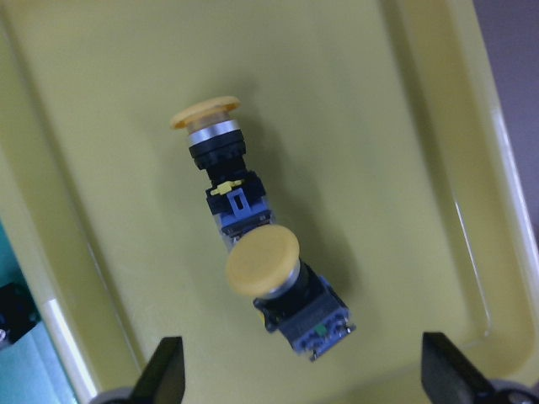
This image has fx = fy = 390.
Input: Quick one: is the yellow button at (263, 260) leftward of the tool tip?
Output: Yes.
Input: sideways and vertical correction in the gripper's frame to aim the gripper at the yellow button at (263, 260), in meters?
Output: left: 0.016, up: 0.028
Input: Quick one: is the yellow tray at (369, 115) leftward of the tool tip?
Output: No.
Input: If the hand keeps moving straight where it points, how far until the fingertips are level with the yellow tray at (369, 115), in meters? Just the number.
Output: 0.087
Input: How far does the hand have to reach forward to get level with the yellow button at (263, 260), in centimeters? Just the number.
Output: 2.3
